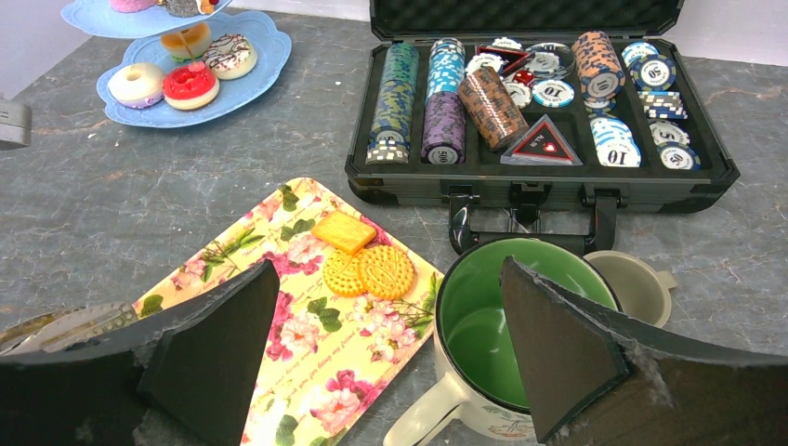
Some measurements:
Operator: Looking at a transparency of this image from the side where it reads correctly, is the case at (595, 188) to the right or left?
Robot: right
Operator: Viewing this photo on a small screen that starts at the top and scrolls down, which of the green-lined mug or the yellow biscuit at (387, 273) comes into view last?
Robot: the green-lined mug
Operator: Of the statements the green-lined mug is nearer or the yellow biscuit is nearer, regarding closeness to the lens, which one is an error?
Robot: the yellow biscuit is nearer
Operator: Sorting the green-lined mug and the yellow biscuit by pixel row counted from the top, smallest first, which ends up first in the list: the yellow biscuit or the green-lined mug?
Robot: the yellow biscuit
Operator: A rangefinder aimed at the green-lined mug accidentally measured the yellow biscuit instead. Is the resulting reading for the green-lined mug too high or too low?
Robot: too high
